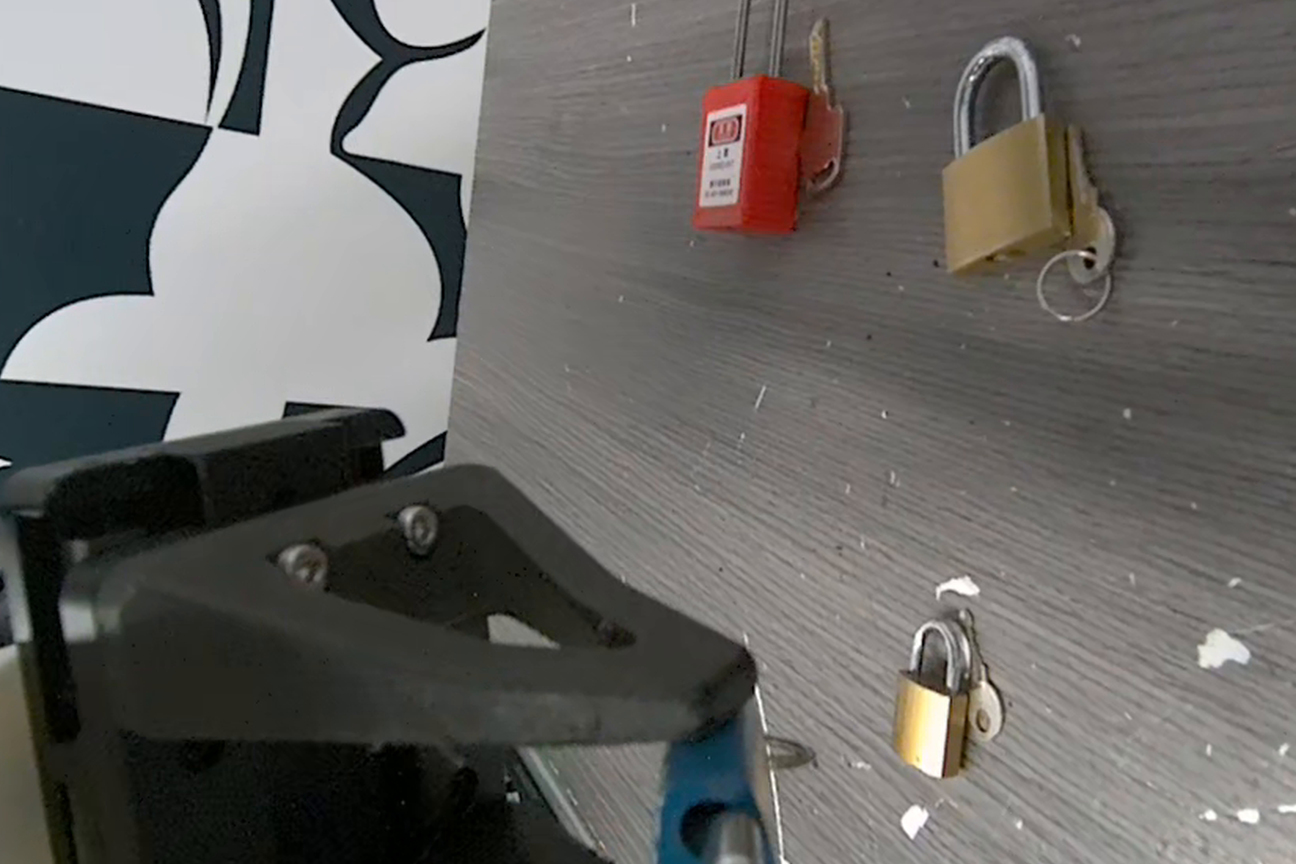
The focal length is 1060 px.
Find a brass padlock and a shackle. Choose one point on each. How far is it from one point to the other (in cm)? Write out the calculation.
Brass padlock: at (1010, 211), depth ≈ 24.9 cm
Shackle: at (1010, 46), depth ≈ 25.7 cm
Difference in the image plane ≈ 3.9 cm
Depth difference = 25.7 − 24.9 = 0.8 cm
Distance = √(difference in the image plane² + depth difference²) = √(3.9² + 0.8²) = 4.0 cm
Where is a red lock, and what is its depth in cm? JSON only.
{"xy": [768, 124], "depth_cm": 34.0}
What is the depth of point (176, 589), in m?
0.133
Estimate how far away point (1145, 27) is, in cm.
23.1
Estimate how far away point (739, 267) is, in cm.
38.3
